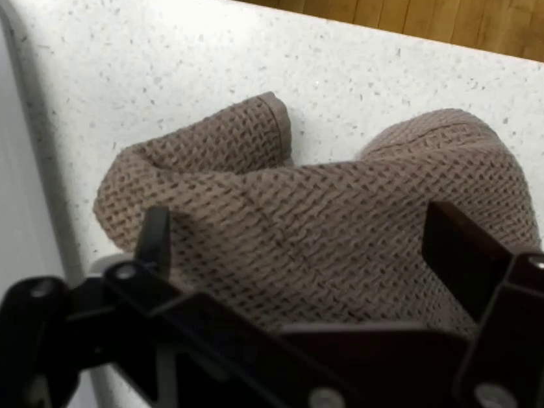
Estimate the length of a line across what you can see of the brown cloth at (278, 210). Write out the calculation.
Actual size: about 17.5 cm
Opposite edges: (94, 208), (533, 215)
Apparent size = sqrt((533 - 94)^2 + (215 - 208)^2) = 439 px
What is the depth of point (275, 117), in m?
0.209
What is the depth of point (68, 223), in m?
0.235
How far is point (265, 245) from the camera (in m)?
0.168
